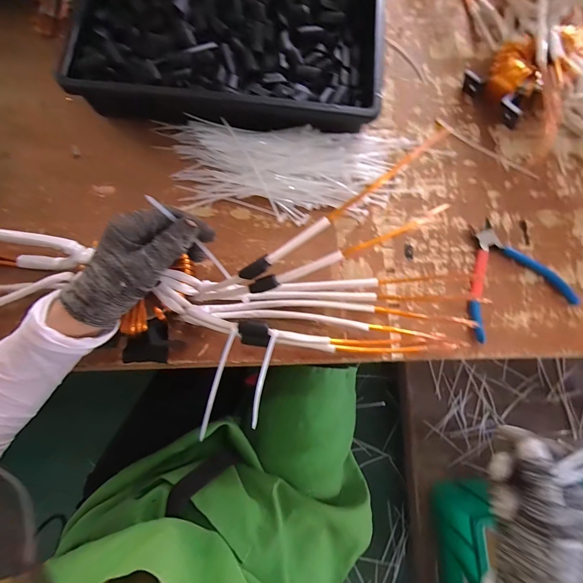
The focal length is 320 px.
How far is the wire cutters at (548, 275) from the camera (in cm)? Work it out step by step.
Opposite edges: (486, 219), (485, 341)
True span ≈ 14.6 cm
Apparent span = √((486 − 485)² + (341 − 219)²) = 122 px
Depth = focal length × true span ÷ apparent span = 320 × 14.6 ÷ 122 = 38.3 cm
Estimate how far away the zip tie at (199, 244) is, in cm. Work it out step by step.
Opposite edges: (147, 195), (230, 277)
True span ≈ 10.9 cm
Apparent span = √((230 − 147)² + (277 − 195)²) = 117 px
Depth = focal length × true span ÷ apparent span = 320 × 10.9 ÷ 117 = 29.8 cm
